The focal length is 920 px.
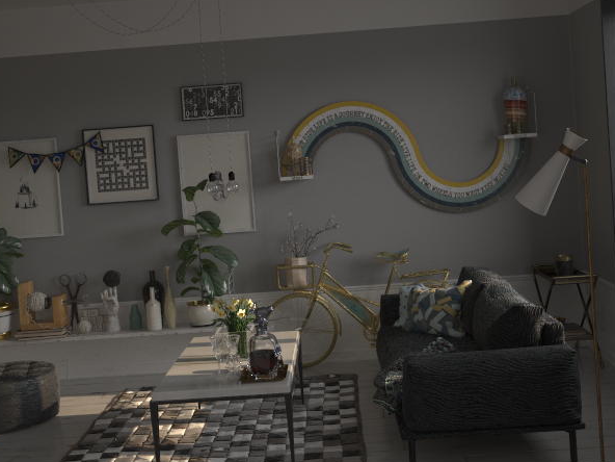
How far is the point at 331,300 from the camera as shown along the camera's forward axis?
742 cm

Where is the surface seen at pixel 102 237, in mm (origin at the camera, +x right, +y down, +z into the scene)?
(-1658, 52, 7426)

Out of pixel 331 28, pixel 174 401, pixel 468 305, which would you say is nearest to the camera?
pixel 174 401

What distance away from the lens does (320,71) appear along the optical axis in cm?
727

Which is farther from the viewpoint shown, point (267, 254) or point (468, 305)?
point (267, 254)

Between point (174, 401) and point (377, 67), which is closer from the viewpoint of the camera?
point (174, 401)

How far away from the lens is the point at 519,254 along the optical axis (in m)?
7.35

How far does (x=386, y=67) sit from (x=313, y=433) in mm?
3089

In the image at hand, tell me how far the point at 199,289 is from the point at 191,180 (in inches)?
34.8

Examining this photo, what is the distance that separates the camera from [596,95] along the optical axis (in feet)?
21.7

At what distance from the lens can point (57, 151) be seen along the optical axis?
24.2 feet

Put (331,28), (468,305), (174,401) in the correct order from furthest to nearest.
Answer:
(331,28) → (468,305) → (174,401)

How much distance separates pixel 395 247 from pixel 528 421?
2831mm

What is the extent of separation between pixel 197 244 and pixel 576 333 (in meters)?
2.98

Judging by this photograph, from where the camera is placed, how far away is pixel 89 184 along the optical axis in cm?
737

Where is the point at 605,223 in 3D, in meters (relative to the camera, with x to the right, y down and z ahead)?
(2.16, -0.06, 6.68)

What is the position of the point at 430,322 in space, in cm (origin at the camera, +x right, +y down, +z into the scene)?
(82, 60, 615)

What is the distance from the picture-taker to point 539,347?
4.79 m

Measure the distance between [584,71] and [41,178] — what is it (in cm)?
433

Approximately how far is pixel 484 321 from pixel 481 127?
243 centimetres

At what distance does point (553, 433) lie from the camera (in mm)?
5264

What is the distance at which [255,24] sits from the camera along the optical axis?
7253mm
